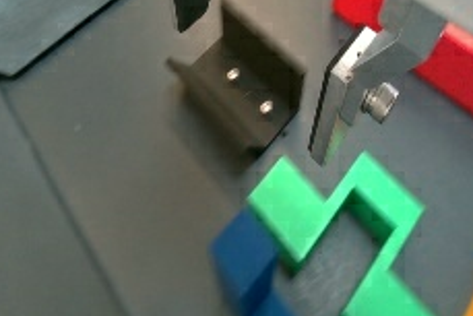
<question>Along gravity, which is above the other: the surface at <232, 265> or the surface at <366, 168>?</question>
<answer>It's the surface at <232, 265>.</answer>
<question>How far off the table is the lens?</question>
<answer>It's 0.287 metres up.</answer>
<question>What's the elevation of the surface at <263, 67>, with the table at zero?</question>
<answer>It's 0.021 metres up.</answer>
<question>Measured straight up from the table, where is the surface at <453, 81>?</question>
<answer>Its height is 0.018 metres.</answer>
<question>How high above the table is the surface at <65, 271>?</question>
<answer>Its height is 0.027 metres.</answer>
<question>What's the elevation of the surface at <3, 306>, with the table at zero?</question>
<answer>Its height is 0.059 metres.</answer>
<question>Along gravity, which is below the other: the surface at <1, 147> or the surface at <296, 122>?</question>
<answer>The surface at <296, 122> is lower.</answer>
